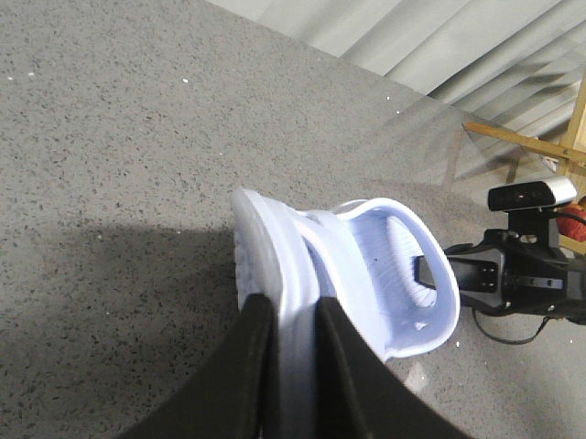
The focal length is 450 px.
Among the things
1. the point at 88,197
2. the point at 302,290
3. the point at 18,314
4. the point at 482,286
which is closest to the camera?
the point at 302,290

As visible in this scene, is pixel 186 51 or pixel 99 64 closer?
pixel 99 64

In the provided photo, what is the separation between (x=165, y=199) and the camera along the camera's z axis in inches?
11.74

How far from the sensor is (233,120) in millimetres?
391

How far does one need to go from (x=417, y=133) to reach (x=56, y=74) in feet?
1.84

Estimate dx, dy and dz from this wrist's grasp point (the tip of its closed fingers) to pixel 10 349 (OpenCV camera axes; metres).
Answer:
(-0.123, 0.032, 0.083)

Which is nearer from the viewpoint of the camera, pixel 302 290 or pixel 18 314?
pixel 302 290

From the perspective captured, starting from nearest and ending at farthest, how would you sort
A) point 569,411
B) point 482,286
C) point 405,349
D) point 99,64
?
1. point 405,349
2. point 99,64
3. point 482,286
4. point 569,411

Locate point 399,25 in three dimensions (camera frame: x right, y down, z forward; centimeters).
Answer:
(14.6, -24.2, 62.5)

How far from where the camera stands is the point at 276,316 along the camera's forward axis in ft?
0.35

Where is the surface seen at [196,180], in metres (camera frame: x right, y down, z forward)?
(-0.070, -0.015, 0.327)

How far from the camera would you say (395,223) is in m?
0.32

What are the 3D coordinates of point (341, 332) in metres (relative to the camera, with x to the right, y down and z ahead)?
(0.010, 0.027, 0.093)

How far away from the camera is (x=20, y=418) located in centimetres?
19.0

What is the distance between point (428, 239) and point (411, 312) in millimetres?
60

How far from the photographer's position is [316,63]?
568mm

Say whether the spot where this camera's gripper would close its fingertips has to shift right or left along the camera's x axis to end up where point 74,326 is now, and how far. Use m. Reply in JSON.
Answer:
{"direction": "left", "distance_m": 0.106}

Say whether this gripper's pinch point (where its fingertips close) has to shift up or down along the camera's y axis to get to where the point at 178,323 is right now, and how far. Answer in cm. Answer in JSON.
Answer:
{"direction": "down", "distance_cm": 3.8}

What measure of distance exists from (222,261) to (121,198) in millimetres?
78

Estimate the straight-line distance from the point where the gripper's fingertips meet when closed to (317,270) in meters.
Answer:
0.05

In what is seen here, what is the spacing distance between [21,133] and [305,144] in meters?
0.27

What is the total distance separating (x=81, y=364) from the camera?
217 mm

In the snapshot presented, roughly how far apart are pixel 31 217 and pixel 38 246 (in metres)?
0.02

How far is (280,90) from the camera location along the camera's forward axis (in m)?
0.47

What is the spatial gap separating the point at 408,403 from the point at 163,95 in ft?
1.03

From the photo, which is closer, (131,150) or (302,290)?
(302,290)

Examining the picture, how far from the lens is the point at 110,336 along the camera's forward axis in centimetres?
23.2
